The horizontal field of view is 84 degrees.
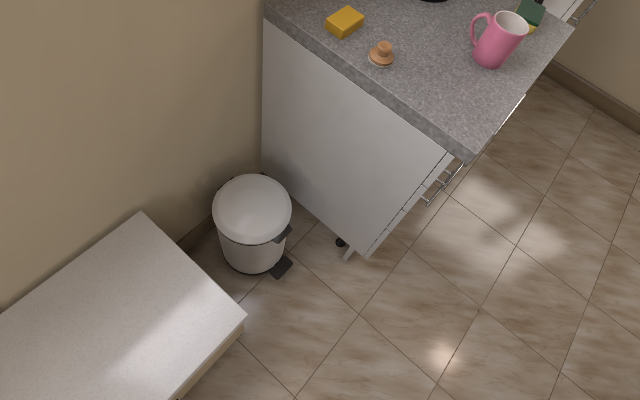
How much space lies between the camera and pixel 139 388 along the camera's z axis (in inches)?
30.40

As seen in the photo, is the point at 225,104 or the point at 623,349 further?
the point at 623,349

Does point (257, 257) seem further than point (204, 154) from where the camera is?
Yes

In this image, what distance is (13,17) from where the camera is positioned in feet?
1.55

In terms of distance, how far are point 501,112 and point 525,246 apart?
1.12 m

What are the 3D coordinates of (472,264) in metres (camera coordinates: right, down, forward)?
(0.669, 0.283, 1.552)

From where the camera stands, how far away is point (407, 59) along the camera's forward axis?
31.04 inches

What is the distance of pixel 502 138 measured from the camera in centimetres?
193.7

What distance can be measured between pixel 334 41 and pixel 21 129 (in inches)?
23.80

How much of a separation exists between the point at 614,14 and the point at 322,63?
78.02 inches

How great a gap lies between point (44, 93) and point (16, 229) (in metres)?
0.31

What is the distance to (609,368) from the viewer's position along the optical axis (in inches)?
56.28

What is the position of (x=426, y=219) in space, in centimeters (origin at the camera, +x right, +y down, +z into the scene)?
(48.8, 8.9, 162.2)

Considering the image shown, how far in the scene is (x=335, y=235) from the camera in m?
1.51

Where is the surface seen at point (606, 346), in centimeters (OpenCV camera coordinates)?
(119.1, 60.9, 147.1)

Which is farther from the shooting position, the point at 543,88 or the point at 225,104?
the point at 543,88

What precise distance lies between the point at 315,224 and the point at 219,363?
640 mm

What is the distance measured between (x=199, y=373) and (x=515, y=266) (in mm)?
1358

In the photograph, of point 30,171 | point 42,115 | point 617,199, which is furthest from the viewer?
point 617,199

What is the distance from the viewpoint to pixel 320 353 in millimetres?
1289

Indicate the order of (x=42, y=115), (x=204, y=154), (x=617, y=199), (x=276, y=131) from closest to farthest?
(x=42, y=115), (x=204, y=154), (x=276, y=131), (x=617, y=199)

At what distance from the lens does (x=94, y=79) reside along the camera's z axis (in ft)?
2.04

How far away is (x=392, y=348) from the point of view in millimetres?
1336
